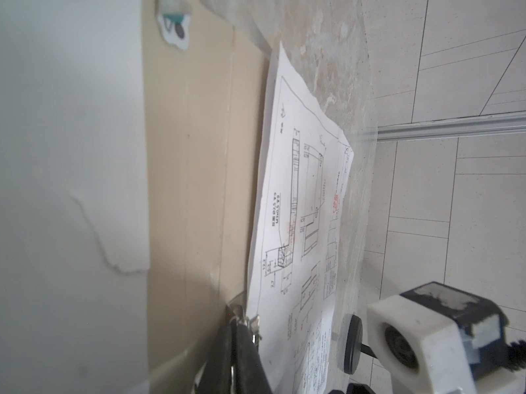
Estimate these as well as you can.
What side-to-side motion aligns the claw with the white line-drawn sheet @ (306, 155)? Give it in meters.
0.054 m right

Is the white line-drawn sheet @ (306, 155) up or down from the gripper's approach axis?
up

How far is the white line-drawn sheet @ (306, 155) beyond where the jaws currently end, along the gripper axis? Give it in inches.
3.5 in

